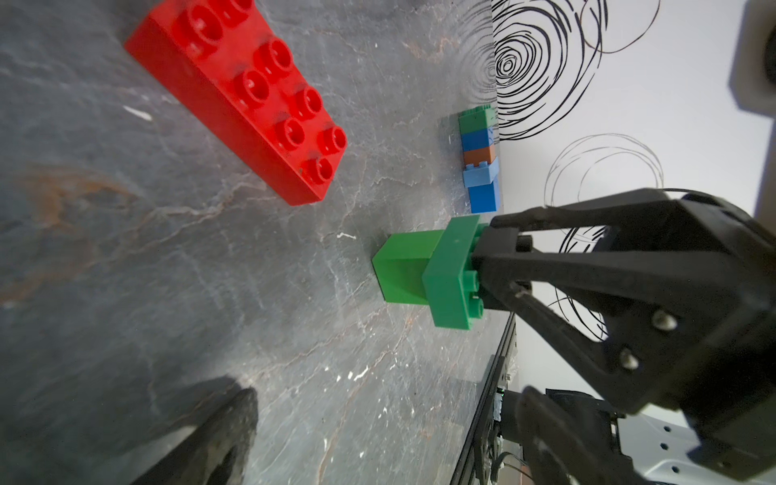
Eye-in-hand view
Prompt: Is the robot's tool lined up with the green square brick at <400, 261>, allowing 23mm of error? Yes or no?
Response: Yes.

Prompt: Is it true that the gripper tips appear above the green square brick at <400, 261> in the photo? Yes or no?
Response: No.

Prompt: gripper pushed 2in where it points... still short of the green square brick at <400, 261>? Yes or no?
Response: Yes.

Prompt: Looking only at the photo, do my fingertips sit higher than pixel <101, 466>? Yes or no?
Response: Yes.

